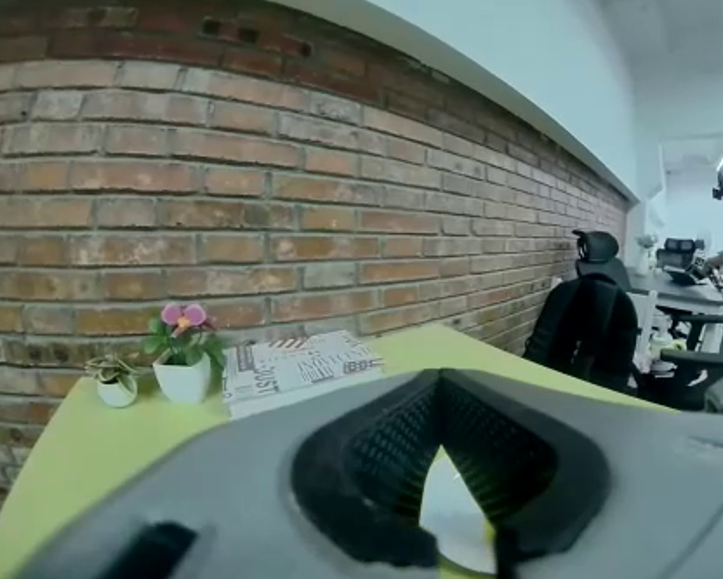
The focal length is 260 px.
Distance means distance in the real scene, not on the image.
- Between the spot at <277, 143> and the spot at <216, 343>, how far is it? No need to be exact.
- 36 cm.
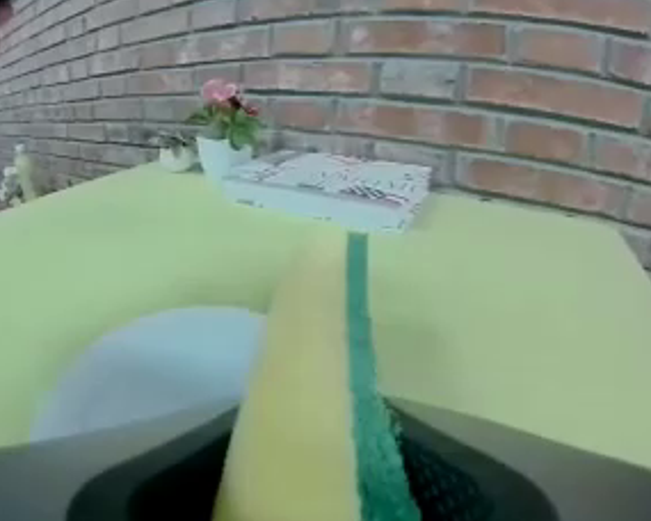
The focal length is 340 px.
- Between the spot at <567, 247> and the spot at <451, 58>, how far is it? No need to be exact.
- 28 cm.
